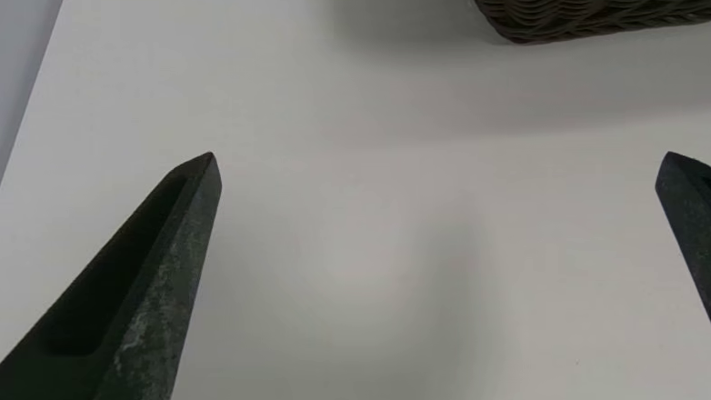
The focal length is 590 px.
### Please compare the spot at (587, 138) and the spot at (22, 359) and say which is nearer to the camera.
The spot at (22, 359).

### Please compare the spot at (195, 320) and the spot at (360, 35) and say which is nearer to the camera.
The spot at (195, 320).

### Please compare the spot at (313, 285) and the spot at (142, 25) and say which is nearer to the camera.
The spot at (313, 285).

